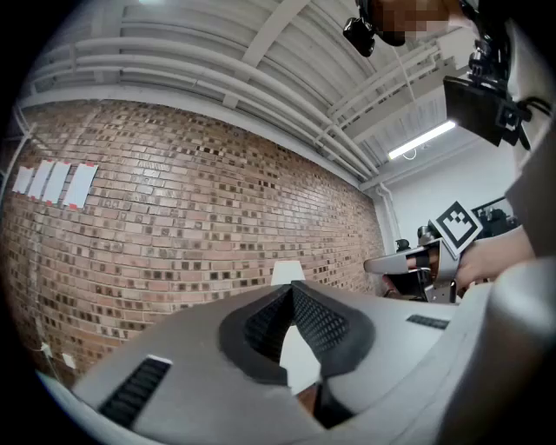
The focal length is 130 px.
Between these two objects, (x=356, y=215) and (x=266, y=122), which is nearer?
(x=266, y=122)

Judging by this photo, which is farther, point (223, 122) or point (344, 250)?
point (344, 250)

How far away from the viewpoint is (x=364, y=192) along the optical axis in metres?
2.502

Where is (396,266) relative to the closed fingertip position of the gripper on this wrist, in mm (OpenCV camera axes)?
(163, 17, 43)

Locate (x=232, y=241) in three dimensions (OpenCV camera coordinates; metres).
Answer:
(-0.320, 0.139, 0.805)

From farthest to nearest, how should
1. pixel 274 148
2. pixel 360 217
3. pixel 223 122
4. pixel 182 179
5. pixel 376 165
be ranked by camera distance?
pixel 376 165 > pixel 360 217 > pixel 274 148 > pixel 223 122 > pixel 182 179

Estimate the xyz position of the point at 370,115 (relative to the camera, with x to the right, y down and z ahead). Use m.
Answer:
(1.212, -1.437, 1.299)

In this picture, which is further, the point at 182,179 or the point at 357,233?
the point at 357,233

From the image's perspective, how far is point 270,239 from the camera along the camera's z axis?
97.0 cm

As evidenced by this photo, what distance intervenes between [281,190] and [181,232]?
0.844 meters

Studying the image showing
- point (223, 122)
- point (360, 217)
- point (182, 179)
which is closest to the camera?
point (182, 179)

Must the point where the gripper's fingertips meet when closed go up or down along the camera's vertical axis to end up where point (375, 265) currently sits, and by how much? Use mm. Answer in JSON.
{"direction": "down", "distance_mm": 22}

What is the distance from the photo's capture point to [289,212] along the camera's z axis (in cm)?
115.0

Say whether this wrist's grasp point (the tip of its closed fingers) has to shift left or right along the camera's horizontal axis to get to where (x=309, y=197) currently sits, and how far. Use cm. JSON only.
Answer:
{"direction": "right", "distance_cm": 28.7}

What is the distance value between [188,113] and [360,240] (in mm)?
2594

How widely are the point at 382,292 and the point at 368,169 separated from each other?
2384mm

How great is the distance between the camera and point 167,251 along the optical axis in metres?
0.569

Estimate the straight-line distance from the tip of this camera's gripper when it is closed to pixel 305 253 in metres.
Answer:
1.060

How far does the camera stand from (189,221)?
26.91 inches

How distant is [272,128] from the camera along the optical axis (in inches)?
53.08

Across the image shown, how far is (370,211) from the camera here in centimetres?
248.1

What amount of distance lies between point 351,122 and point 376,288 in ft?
9.089

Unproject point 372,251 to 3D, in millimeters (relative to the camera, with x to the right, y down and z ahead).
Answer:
(1595, 568, 2020)

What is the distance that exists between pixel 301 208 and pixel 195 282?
3.414 ft

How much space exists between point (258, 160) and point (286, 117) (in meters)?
0.823

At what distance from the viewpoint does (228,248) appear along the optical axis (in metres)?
0.777

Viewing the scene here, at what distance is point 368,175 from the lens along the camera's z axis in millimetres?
2132
